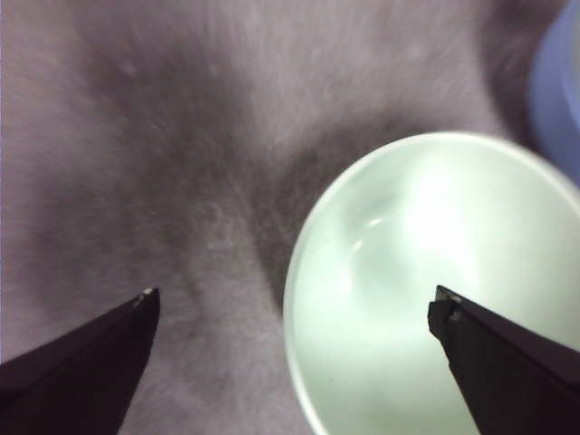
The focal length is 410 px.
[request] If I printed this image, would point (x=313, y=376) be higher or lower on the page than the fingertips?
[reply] lower
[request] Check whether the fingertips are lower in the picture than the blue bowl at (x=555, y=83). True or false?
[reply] true
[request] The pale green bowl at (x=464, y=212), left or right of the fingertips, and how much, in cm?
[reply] right by 7.9 cm
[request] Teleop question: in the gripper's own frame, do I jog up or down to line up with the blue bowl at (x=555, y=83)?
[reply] up
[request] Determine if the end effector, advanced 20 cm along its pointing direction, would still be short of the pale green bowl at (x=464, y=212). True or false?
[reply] false
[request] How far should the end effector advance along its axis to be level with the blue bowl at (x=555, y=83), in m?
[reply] around 0.089 m
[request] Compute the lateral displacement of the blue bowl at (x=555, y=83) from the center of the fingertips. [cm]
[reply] right by 12.2 cm
